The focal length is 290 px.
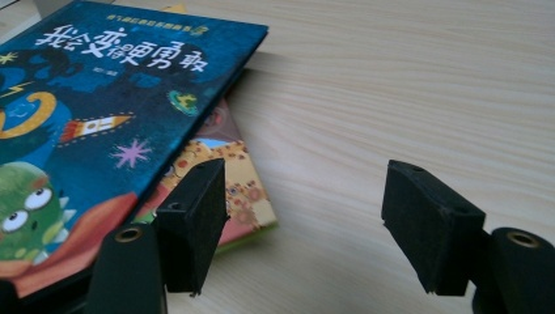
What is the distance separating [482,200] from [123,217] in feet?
0.651

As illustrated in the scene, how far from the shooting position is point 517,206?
16.1 centimetres

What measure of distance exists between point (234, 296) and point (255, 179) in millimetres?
62

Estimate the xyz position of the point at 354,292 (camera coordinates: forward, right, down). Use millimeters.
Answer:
(144, 39, 69)

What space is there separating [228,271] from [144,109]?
0.115 metres

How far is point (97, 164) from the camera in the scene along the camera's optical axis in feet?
0.529

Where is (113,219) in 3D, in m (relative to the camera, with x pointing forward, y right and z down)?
(0.141, -0.082, 0.031)

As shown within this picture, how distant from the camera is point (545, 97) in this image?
20.4cm

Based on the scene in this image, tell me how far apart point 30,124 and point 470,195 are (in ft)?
0.915

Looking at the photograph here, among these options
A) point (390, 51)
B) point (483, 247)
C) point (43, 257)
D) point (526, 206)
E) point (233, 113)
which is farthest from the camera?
point (390, 51)

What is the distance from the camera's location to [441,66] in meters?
0.235

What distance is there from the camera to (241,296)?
148 mm

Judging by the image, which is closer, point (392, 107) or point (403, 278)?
point (403, 278)

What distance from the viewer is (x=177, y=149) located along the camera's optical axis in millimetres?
165

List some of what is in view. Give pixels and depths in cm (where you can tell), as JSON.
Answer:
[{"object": "orange-edged book", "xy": [229, 177]}, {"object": "blue book", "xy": [97, 98], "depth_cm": 19.4}]

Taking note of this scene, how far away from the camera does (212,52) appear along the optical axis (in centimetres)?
21.5

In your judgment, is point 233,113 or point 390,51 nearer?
point 233,113

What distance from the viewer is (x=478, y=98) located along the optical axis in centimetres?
21.0
